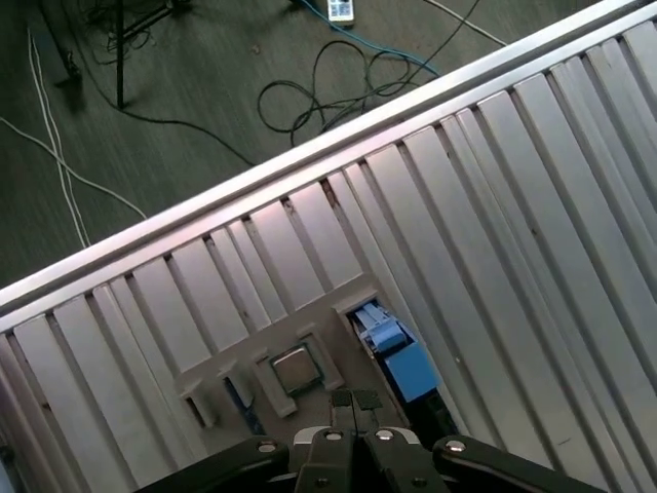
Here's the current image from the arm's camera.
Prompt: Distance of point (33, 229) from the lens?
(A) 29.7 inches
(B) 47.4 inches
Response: (B) 47.4 inches

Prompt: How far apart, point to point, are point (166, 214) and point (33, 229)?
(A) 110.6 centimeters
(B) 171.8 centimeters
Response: (A) 110.6 centimeters

